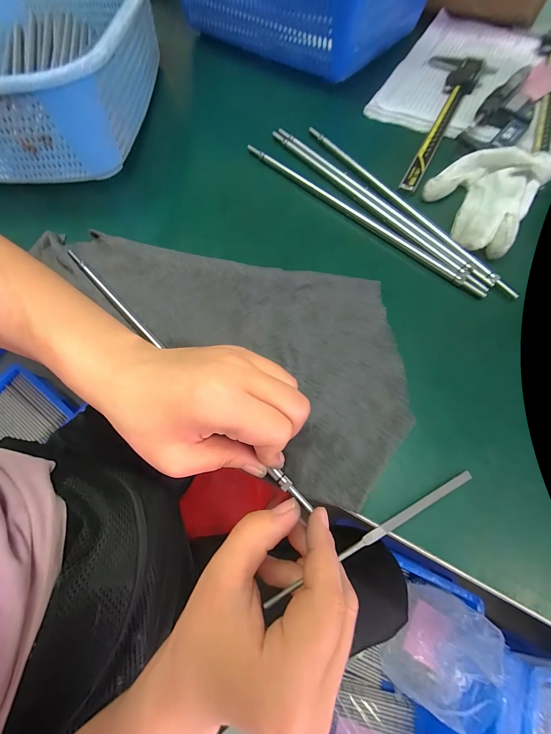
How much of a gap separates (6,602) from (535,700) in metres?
0.718

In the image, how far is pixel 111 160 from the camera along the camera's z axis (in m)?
0.279

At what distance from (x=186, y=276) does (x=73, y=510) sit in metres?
0.242

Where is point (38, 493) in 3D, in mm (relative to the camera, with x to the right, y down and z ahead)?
(-223, 119, 263)

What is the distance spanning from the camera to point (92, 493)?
0.275 metres

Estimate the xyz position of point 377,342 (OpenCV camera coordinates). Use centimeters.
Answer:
(7.6, -1.8, 21.0)

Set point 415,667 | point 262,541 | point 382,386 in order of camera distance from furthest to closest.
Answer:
point 415,667 > point 382,386 > point 262,541

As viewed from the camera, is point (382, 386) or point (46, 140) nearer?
point (382, 386)

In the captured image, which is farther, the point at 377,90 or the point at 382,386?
the point at 377,90

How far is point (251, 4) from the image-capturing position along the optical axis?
345mm

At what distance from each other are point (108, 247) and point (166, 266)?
5.6 centimetres

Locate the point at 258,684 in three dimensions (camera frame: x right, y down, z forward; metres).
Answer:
(-0.007, 0.125, 0.110)

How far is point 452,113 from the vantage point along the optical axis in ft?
1.051

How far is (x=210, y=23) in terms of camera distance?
392mm

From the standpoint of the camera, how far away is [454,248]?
0.788 feet

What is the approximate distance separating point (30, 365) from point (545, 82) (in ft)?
4.303

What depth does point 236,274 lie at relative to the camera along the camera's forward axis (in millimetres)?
220

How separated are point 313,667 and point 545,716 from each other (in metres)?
0.734

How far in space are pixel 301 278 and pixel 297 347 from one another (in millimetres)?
59

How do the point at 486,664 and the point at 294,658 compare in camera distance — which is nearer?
the point at 294,658

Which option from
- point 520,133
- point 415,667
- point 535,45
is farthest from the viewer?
point 415,667

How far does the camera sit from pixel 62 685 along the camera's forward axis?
0.212 meters

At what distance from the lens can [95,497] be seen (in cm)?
27.3
